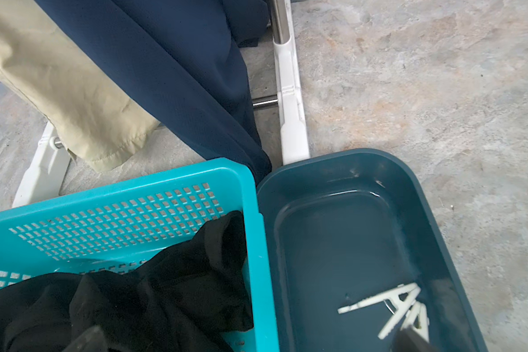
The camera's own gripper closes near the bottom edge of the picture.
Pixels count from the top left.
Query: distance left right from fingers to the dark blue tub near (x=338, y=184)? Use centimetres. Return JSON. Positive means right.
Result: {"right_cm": 9.3}
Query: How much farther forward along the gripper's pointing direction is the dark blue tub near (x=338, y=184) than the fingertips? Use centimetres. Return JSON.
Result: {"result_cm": 24.8}
